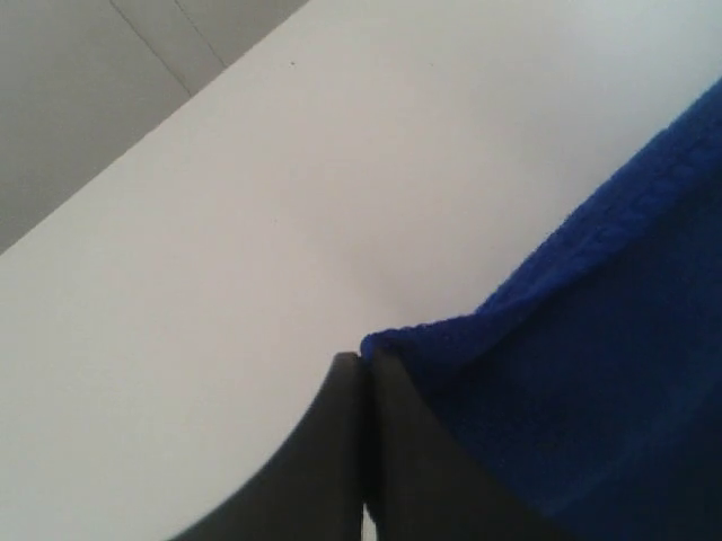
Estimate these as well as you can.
whether the spot at 370,85 is farther from the viewer than the spot at 395,496
Answer in JSON.
Answer: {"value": true}
what is distance of the spot at 104,202 to the camera
Report lengths in centimeters. Answer in JSON.
Answer: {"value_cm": 35.8}
Would the spot at 32,238 be more than 26 cm from the camera in this shot? Answer in JSON.
Answer: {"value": true}
Is the spot at 510,517 in excess of 10 cm from the lens? Answer in JSON.
Answer: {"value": false}
